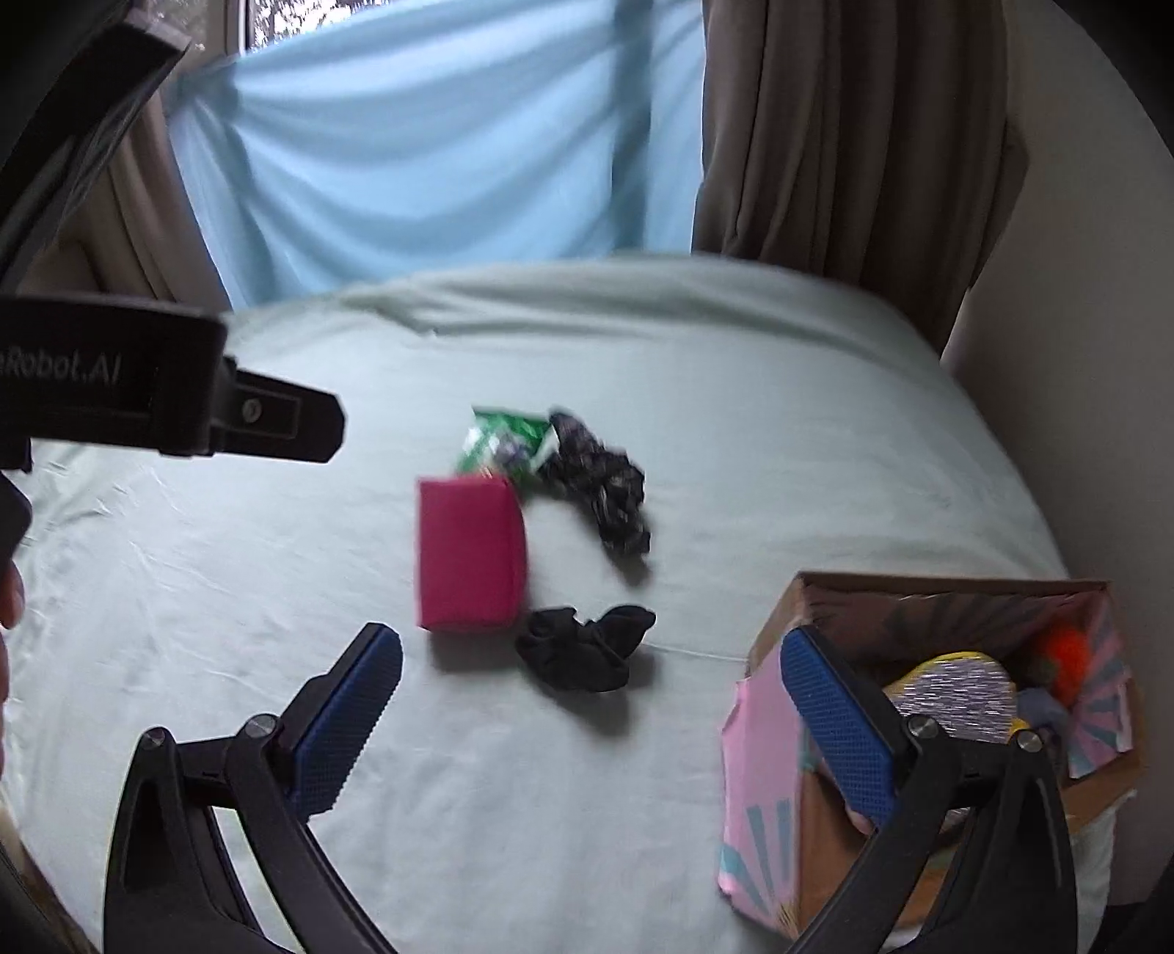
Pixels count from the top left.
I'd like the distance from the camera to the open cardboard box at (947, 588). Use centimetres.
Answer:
17.6cm
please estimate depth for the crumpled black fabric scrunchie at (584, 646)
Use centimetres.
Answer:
23.3cm
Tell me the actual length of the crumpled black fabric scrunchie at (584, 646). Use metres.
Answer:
0.069m
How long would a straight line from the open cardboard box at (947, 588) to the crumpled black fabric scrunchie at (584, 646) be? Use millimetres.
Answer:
201mm
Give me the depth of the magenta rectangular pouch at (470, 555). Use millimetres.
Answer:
253mm
